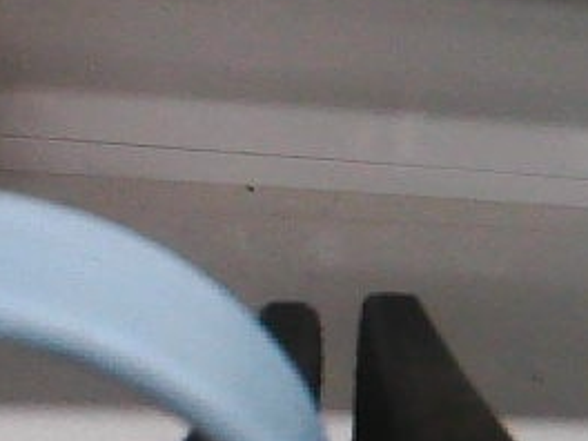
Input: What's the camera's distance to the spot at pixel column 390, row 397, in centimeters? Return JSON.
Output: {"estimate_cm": 9.4}
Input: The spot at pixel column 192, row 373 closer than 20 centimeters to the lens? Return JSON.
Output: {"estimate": true}
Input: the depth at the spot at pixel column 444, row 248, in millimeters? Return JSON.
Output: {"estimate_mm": 588}
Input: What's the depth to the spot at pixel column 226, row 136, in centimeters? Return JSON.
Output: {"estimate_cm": 60.8}
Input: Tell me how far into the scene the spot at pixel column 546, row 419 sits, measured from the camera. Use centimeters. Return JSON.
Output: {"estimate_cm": 47.9}
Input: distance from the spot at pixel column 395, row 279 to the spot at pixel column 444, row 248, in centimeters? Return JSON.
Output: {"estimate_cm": 4.5}
